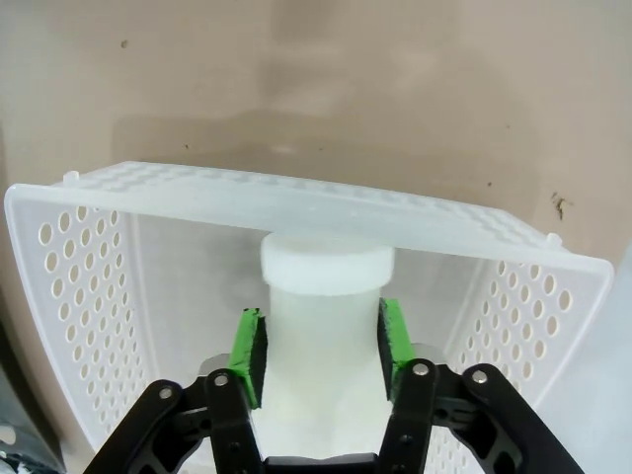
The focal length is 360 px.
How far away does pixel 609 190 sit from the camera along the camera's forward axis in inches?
6.26

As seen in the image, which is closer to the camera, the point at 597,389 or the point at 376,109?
the point at 376,109

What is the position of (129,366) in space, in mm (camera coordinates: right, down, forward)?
(-114, 74, 190)

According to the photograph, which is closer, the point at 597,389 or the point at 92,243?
the point at 92,243

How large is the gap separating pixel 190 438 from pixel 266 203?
74 mm

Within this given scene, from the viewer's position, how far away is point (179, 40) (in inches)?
5.39

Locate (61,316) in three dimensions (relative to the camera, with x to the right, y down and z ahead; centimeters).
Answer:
(-11.0, 3.1, 12.5)

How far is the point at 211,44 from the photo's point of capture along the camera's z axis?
138mm

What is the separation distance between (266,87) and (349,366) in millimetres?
122

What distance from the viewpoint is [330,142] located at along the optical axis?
15.7 centimetres

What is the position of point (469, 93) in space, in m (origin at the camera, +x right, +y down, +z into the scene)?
(0.070, -0.070, 0.145)

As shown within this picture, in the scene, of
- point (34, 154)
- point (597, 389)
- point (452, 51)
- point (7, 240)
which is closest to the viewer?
point (452, 51)

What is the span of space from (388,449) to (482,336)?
0.412ft

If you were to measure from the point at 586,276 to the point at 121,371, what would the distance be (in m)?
0.233

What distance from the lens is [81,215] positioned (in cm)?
13.1

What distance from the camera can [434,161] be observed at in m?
0.159

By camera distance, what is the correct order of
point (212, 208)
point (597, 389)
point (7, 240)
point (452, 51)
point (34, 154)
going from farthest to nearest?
point (597, 389) → point (7, 240) → point (34, 154) → point (452, 51) → point (212, 208)

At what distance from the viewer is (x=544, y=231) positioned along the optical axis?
0.170 meters

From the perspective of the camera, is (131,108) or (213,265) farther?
(213,265)

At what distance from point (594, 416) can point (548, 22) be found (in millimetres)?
344

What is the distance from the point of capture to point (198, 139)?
0.516ft

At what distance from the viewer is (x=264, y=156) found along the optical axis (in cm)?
16.1
